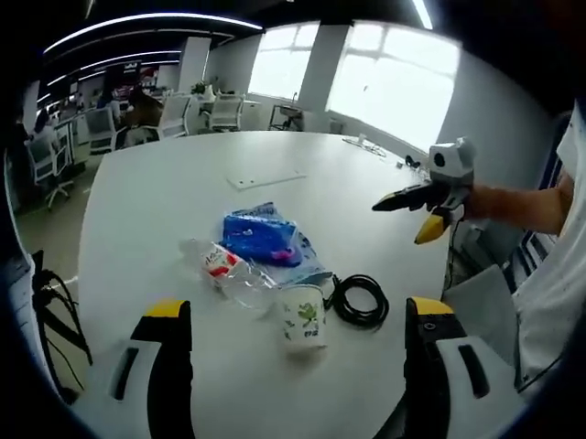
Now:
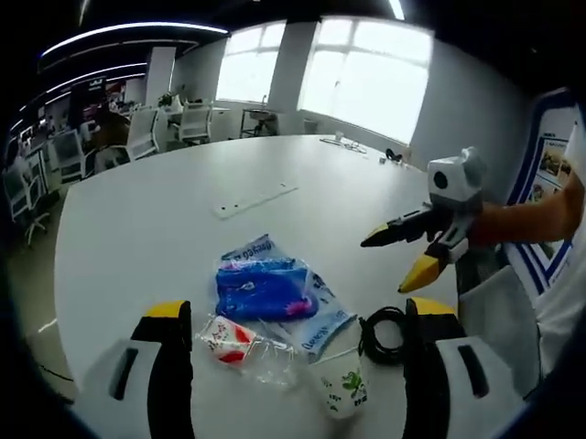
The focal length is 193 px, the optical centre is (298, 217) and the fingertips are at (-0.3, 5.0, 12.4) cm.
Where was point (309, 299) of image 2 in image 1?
[292, 250]
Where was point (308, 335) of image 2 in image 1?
[286, 278]
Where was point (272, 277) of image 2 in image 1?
[267, 228]
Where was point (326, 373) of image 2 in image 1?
[287, 299]
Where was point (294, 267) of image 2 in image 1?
[286, 225]
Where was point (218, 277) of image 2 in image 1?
[225, 222]
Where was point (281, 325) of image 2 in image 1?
[267, 267]
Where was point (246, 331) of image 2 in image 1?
[236, 257]
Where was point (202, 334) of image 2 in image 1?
[203, 252]
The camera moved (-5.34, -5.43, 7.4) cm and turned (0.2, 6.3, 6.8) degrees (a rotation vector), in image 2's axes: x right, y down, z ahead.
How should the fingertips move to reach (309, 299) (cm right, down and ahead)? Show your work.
In image 1: (292, 250)
Lens distortion: too large to triangulate
Depth by eye ≈ 25.6 cm
Right of the camera ≈ 1.5 cm
Down from the camera ≈ 11.6 cm
From the fingertips = (right, down, depth) - fingertips = (1.5, 11.6, 25.6) - (-0.3, 5.0, 12.4) = (1.8, 6.6, 13.2) cm
Is that point where the fingertips would close? no
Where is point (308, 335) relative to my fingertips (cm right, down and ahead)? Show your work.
In image 1: (286, 278)
Lens distortion: too large to triangulate
Depth by eye ≈ 22.2 cm
Right of the camera ≈ 1.3 cm
Down from the camera ≈ 15.6 cm
From the fingertips = (right, down, depth) - fingertips = (1.3, 15.6, 22.2) - (-0.3, 5.0, 12.4) = (1.6, 10.6, 9.8) cm
Is that point where the fingertips would close? no
